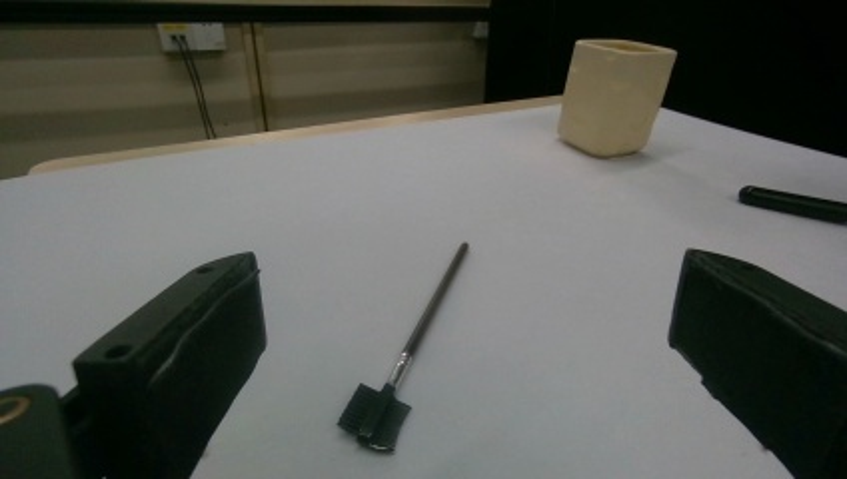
Question: Would a gripper entering from the left border of the photo reach the cup sooner than one entering from the right border? Return JSON.
Answer: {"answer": "no"}

Question: Were the cup exchanged with an item placed at the very middle of the picture, in which direction, right or left, would the cup be carried? Return JSON.
Answer: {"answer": "left"}

